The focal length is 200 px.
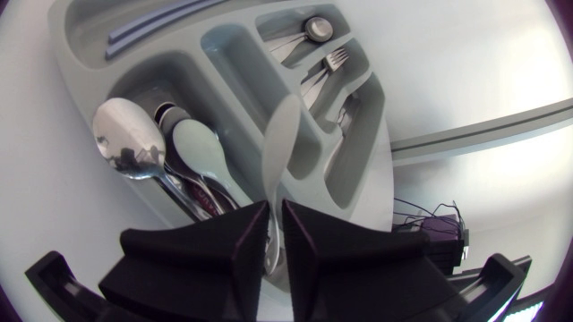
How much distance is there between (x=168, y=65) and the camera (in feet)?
0.329

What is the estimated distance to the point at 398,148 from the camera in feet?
1.614

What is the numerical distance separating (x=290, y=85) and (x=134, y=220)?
143 millimetres

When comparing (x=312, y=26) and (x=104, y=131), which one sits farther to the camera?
(x=312, y=26)

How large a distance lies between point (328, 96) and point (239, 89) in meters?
0.143

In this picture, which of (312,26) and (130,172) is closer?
(130,172)

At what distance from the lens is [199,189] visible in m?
0.108

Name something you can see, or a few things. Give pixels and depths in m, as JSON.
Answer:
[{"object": "shiny metal spoon", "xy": [124, 147], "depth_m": 0.076}, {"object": "grey moulded drawer tray", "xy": [237, 72], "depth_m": 0.150}]

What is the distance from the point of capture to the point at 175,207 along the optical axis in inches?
3.60

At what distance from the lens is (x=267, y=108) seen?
157 millimetres

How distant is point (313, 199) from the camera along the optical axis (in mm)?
151

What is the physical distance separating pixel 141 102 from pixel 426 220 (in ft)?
3.383

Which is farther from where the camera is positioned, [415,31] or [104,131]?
[415,31]

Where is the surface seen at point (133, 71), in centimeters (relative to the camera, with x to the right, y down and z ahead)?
(-7.6, -4.2, 8.1)

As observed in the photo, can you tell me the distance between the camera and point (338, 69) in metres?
0.309

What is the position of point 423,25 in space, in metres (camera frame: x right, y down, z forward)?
(0.410, -0.354, 0.380)

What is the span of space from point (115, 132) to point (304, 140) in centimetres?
13.3

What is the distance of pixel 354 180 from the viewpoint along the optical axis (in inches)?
8.08
